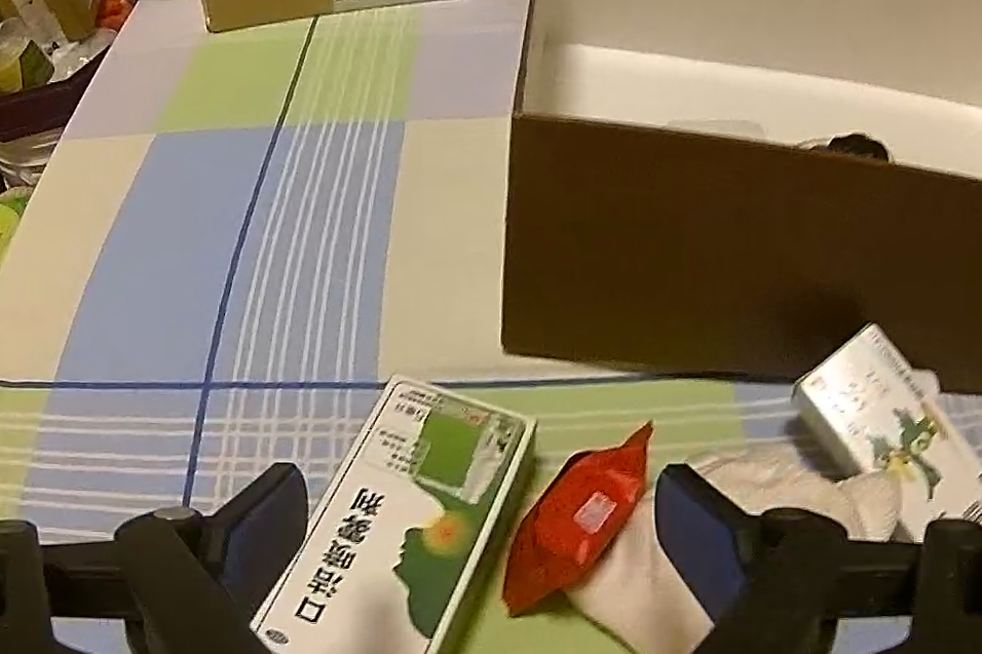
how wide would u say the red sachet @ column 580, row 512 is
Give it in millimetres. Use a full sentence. The red sachet @ column 580, row 512 is approximately 26 millimetres in width.
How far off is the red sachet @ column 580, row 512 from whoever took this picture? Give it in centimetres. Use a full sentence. In camera coordinates, the red sachet @ column 580, row 512 has a depth of 22.9 centimetres.
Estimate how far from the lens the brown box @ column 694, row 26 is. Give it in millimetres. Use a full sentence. In camera coordinates, the brown box @ column 694, row 26 has a depth of 440 millimetres.
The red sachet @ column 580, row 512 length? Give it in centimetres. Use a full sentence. The longest side of the red sachet @ column 580, row 512 is approximately 7.8 centimetres.
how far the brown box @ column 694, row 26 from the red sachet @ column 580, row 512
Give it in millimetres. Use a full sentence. The brown box @ column 694, row 26 and the red sachet @ column 580, row 512 sit about 329 millimetres from each other.
